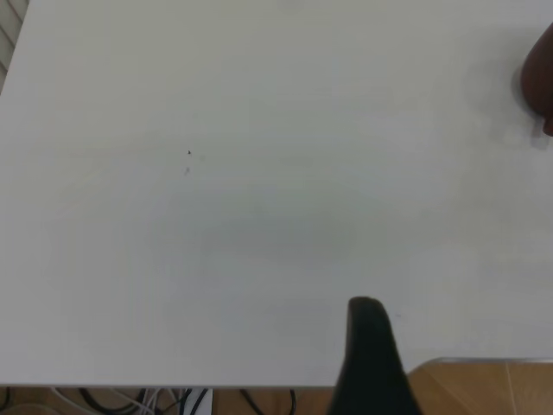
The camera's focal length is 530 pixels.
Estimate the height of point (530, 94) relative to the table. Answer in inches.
0.7
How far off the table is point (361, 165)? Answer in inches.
0.0
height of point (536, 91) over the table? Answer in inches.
1.0
